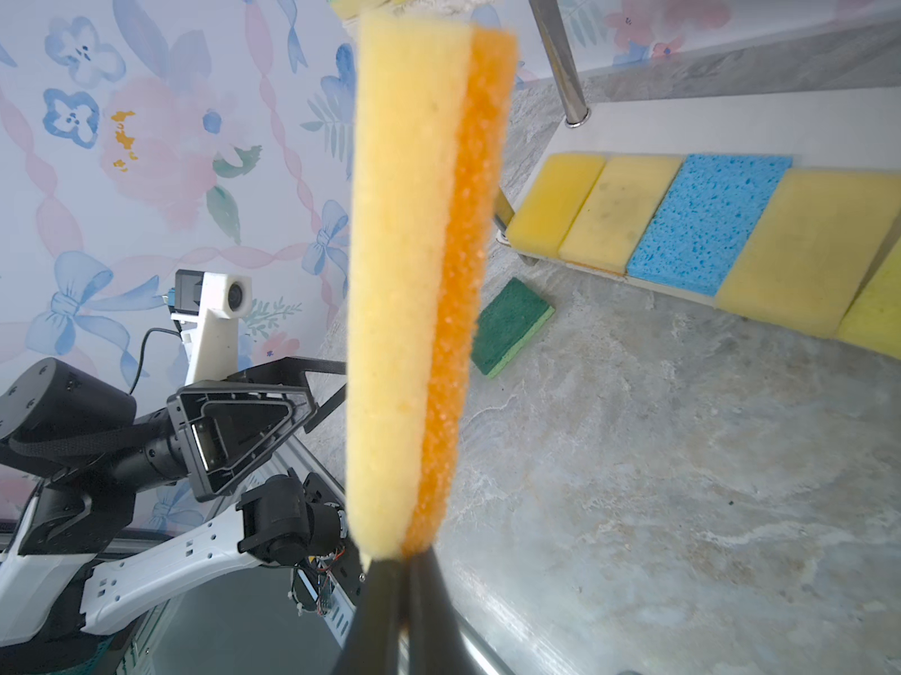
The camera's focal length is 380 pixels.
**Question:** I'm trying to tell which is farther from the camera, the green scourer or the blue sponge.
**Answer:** My answer is the green scourer.

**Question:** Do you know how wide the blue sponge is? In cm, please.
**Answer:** My estimate is 7.8 cm.

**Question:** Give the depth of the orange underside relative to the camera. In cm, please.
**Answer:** That's 5.4 cm.

